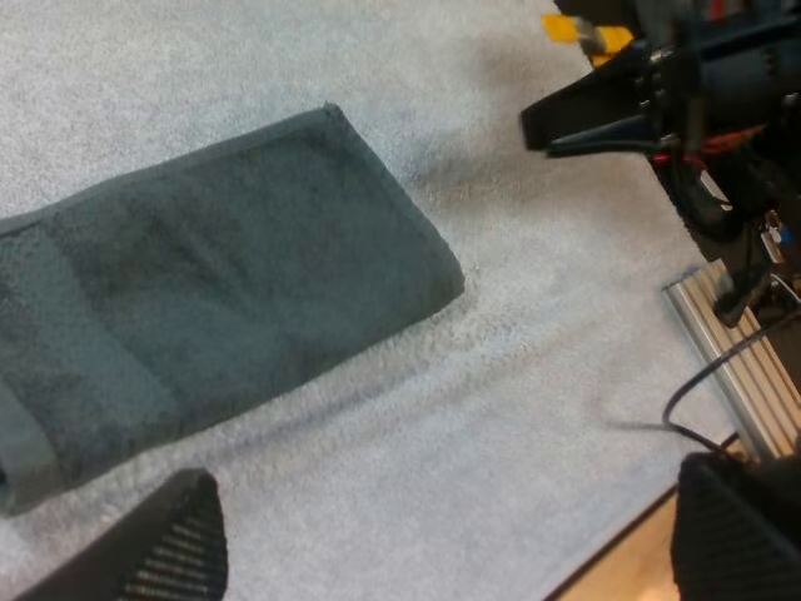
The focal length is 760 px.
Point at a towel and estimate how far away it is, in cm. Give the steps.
Pixel: (227, 302)
Endpoints: (139, 170), (245, 409)
Span in pixels = √((245 - 139)² + (409 - 170)²) = 261 px
Actual span ≈ 14.6 cm
Depth = focal length × actual span / span in pixels = 760 × 14.6 / 261 = 42.5 cm
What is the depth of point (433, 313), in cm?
49.0
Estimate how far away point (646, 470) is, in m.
0.54
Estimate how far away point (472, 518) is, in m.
0.45
